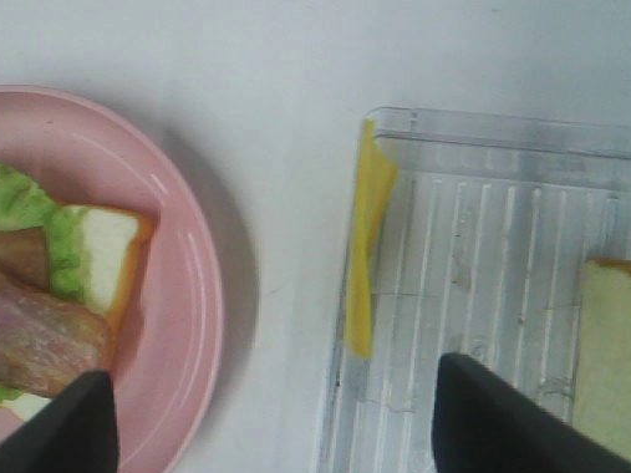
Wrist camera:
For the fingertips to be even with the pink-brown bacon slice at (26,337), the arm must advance 0.15 m.
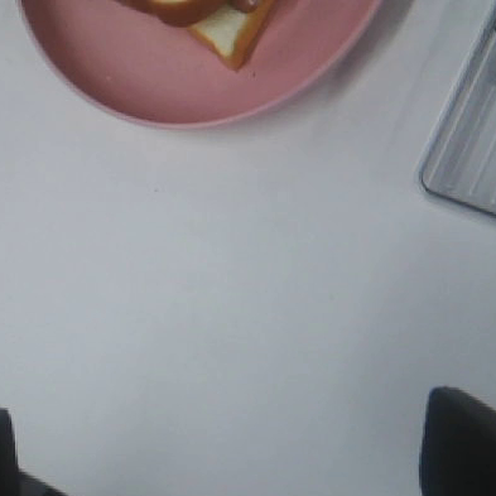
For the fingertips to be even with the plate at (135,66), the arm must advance 0.27 m.
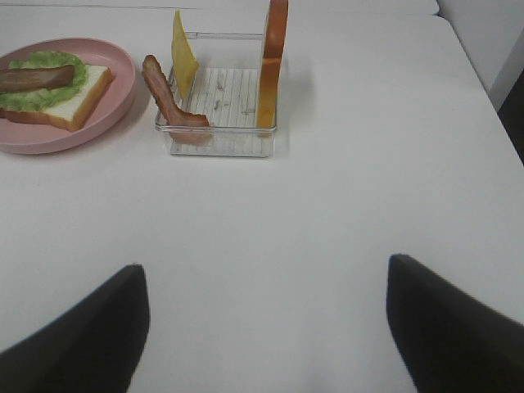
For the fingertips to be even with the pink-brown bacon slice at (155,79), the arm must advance 0.35 m.
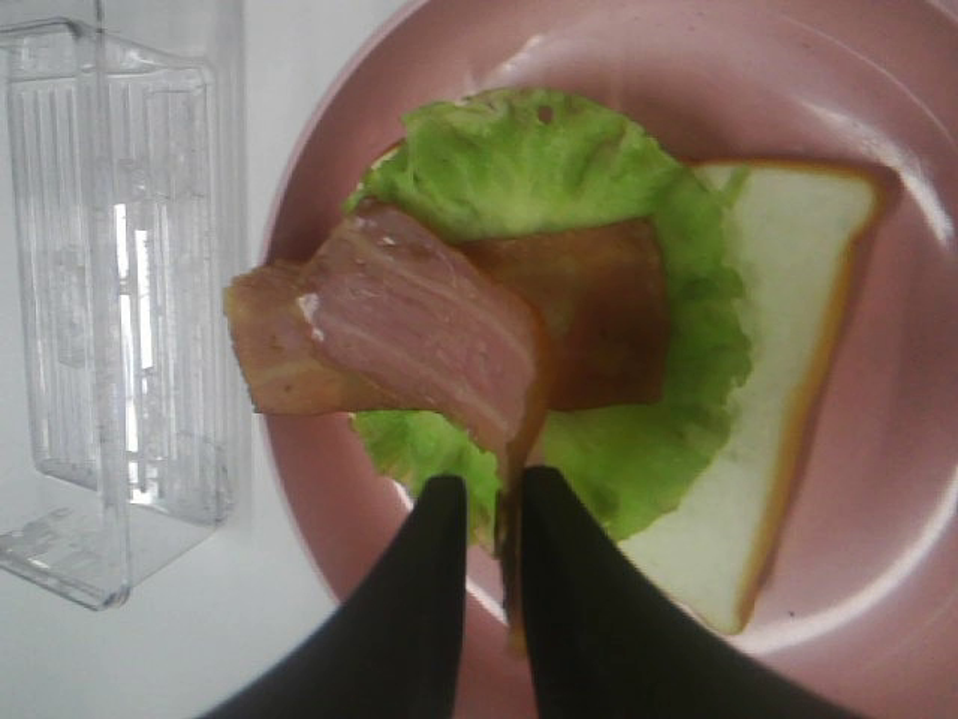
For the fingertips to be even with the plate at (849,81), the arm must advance 0.06 m.
